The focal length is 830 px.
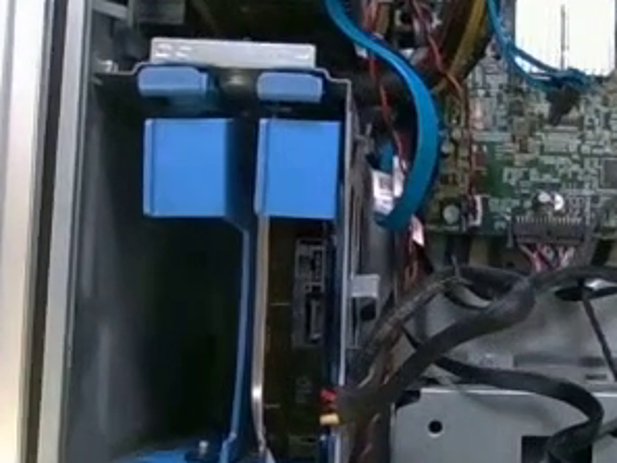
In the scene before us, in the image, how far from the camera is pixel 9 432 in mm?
373

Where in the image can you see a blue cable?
[424, 152]

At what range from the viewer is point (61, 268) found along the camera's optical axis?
0.213 meters

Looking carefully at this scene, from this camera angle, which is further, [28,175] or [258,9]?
[28,175]

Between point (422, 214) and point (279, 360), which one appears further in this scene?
point (422, 214)

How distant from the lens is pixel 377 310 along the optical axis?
0.898 feet

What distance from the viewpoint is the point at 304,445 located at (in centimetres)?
21.6

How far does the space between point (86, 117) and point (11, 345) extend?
7.45 inches

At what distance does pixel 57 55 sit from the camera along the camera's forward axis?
0.221 meters

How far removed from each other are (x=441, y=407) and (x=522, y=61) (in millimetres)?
163

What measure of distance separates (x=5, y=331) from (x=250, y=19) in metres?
0.173

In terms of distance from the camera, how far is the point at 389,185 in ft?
0.984

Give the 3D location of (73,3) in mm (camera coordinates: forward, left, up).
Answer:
(220, 58, 57)

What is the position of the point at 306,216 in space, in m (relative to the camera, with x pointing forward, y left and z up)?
(0.221, 0.000, 0.004)

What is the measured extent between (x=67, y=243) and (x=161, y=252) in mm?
80

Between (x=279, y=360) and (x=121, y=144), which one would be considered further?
(x=121, y=144)

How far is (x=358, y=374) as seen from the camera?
9.43 inches

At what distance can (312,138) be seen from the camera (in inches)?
8.77
